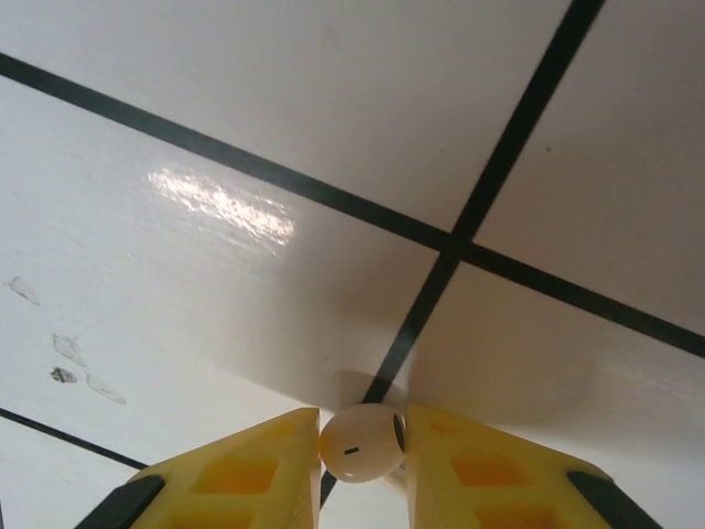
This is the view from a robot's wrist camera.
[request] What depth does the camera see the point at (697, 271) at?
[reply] 71 millimeters.
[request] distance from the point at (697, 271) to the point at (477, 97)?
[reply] 47 millimeters.
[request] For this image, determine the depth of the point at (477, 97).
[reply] 64 millimeters.
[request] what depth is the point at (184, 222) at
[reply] 83 millimeters.
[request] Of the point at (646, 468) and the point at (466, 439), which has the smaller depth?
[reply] The point at (466, 439).
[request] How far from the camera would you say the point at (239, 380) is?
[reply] 101 millimeters.
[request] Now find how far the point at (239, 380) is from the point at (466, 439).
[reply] 54 millimeters.
